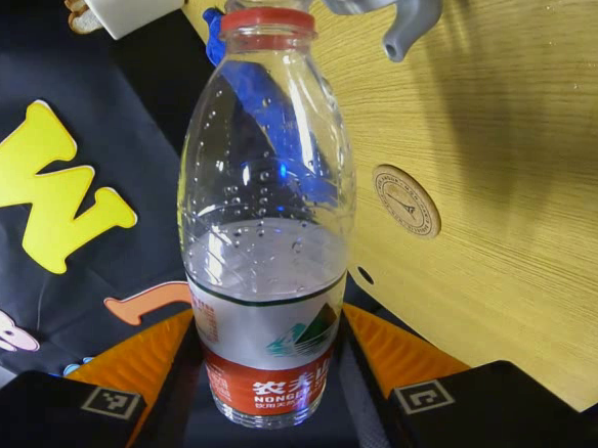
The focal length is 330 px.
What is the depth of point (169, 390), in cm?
7.3
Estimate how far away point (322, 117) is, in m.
0.091
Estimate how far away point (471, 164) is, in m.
0.195
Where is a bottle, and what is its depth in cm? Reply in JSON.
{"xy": [265, 191], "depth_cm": 8.7}
